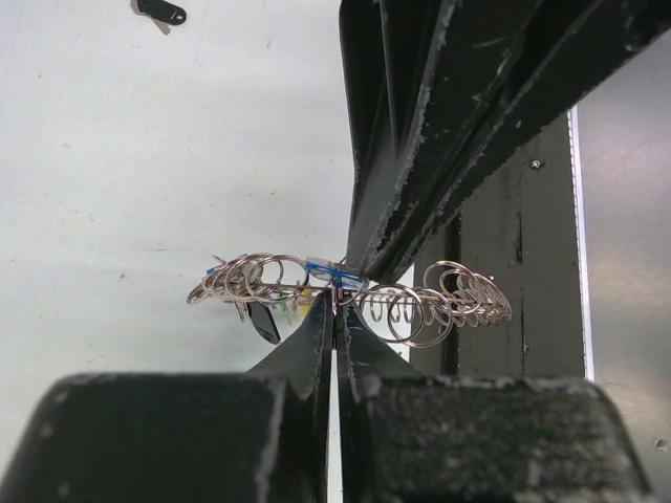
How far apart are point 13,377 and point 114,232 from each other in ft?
0.445

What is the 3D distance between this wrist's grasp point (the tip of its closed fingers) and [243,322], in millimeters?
216

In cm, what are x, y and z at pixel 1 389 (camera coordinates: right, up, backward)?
(-26.1, -10.4, -31.4)

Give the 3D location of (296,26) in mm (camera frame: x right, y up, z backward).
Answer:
(-46, 243, -434)

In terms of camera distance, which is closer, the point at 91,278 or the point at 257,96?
the point at 91,278

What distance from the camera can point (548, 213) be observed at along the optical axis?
0.404m

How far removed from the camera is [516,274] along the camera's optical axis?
0.382 m

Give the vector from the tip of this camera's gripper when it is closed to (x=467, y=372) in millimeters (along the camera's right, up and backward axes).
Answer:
(112, -84, -204)

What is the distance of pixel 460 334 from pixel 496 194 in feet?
0.475

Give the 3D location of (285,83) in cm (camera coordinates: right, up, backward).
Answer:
(-5.4, 17.4, -41.3)

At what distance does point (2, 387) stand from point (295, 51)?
15.62 inches

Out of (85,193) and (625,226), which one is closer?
(85,193)

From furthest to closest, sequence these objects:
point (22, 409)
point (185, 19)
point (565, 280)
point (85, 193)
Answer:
point (185, 19), point (565, 280), point (85, 193), point (22, 409)

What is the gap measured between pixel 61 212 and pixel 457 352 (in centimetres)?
36.8

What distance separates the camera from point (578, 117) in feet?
1.448

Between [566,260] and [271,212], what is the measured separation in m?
0.286

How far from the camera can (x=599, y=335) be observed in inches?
14.82

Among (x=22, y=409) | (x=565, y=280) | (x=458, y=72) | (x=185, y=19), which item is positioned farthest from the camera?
(x=185, y=19)

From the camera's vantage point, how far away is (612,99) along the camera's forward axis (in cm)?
45.3

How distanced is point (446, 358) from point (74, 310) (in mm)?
316

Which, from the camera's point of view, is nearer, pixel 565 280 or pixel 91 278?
pixel 91 278

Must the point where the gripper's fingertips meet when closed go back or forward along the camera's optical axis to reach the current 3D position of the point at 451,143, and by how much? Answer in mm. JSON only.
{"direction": "back", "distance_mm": 63}

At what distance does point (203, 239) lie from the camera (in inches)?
14.25

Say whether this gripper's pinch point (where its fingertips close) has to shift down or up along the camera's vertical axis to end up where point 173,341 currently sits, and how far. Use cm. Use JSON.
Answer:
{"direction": "down", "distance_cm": 5.4}

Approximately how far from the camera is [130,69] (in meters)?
0.398

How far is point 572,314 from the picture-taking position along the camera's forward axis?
378mm

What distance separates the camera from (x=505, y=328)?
36.7 cm
